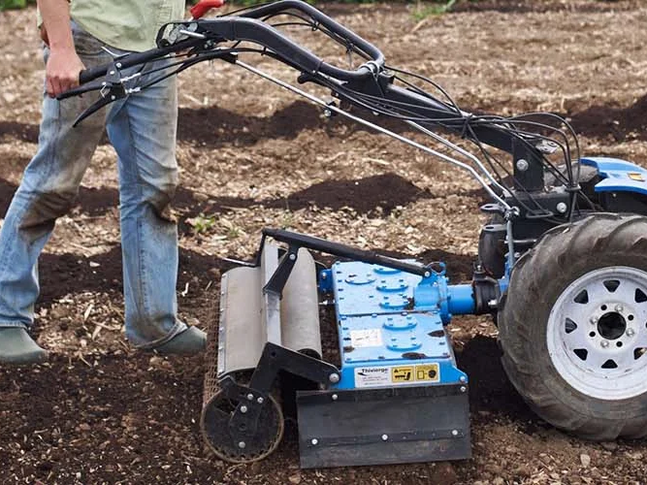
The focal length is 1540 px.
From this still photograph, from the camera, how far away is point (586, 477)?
13.9ft

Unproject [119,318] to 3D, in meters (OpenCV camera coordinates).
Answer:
(-0.73, 0.27, 5.53)

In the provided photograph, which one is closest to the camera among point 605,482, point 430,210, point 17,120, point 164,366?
point 605,482

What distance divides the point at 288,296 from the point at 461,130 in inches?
29.9

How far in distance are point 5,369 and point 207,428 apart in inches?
40.6

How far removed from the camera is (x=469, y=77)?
8.87 meters

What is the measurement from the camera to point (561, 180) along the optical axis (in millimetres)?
4448

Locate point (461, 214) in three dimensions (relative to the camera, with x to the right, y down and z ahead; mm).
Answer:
(583, -117, 6517)

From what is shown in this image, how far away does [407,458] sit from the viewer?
424 cm

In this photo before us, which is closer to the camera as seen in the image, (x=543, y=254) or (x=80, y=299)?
(x=543, y=254)

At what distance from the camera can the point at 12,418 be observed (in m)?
4.67

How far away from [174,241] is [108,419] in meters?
0.62

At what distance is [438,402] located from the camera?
4.22 m

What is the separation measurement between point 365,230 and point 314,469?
220 centimetres

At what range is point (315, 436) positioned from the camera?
422cm

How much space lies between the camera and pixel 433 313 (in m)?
4.53

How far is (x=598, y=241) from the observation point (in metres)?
4.18

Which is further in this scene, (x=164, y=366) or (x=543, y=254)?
(x=164, y=366)

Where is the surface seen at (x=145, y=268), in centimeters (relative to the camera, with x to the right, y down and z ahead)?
(-56, 8, 490)

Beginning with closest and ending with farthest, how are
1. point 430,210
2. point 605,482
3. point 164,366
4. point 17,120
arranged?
point 605,482 < point 164,366 < point 430,210 < point 17,120

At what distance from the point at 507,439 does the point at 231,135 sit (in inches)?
146

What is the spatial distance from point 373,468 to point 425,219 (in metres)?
2.32

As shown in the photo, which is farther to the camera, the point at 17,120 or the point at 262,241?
the point at 17,120
